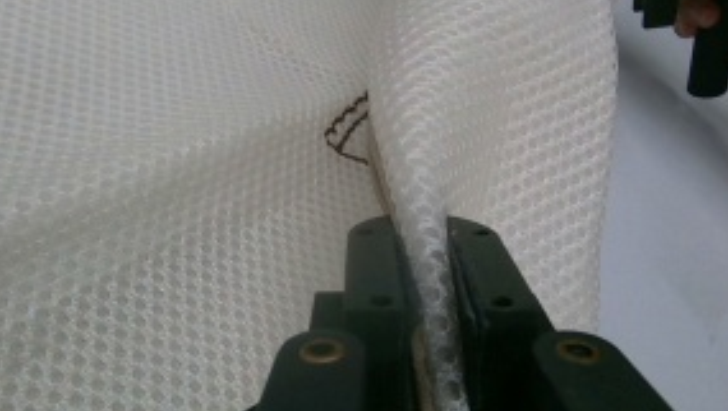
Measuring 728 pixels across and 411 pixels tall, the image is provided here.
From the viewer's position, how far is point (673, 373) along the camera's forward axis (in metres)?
0.22

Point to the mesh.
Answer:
[80,177]

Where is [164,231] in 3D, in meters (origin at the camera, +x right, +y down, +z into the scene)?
(-0.054, 0.007, 0.150)

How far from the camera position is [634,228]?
26.7cm

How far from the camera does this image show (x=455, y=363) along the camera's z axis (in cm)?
9.0

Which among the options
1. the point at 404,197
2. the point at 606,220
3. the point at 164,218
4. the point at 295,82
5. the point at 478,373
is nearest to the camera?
the point at 478,373

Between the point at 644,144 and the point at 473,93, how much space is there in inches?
8.96

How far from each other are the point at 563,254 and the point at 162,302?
0.10 m

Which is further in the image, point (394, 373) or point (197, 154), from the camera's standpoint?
point (197, 154)

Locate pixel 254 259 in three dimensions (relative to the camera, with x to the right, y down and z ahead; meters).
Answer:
(-0.032, 0.016, 0.160)

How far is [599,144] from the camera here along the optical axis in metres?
0.15

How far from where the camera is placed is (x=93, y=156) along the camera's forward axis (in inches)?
5.36

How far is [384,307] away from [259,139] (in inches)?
4.37

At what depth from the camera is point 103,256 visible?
136 millimetres

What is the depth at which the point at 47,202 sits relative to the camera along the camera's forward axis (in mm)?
115

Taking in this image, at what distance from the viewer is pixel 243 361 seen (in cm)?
13.2

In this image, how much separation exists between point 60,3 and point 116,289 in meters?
0.10

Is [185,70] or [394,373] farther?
[185,70]
